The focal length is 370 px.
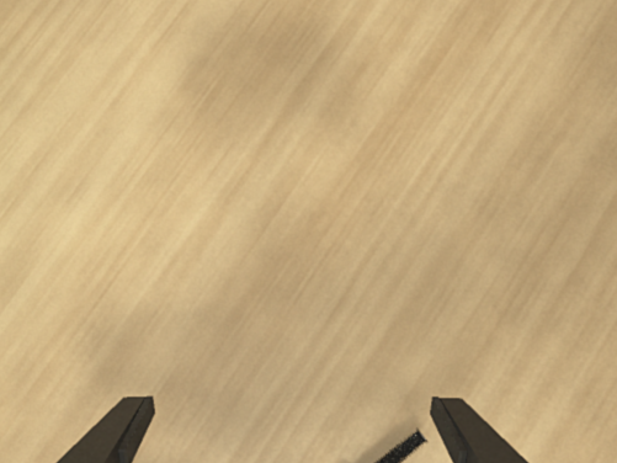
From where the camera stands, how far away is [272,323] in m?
0.15

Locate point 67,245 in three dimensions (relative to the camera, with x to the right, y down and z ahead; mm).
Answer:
(-103, 6, 153)

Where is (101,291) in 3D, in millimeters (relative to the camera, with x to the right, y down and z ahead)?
(-87, 25, 149)

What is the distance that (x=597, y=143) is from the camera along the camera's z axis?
157 millimetres

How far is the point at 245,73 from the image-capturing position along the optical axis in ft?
0.54

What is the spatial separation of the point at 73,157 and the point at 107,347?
0.277 feet

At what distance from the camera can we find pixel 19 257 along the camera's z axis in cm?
15.2

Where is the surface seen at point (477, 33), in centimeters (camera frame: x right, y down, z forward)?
(7.2, -8.5, 16.6)

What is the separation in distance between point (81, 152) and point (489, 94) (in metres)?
0.18

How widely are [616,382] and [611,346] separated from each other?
13mm

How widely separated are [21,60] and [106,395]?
156mm

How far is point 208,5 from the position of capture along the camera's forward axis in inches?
6.70

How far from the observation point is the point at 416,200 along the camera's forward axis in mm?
154

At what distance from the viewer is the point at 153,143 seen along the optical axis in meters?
0.16

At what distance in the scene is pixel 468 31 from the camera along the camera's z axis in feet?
0.55

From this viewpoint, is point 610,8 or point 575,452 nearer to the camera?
point 575,452

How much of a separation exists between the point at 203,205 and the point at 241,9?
0.302 ft

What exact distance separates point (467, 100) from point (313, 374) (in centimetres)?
12.9

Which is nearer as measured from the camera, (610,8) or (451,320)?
(451,320)

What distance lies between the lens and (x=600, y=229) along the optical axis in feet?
0.50
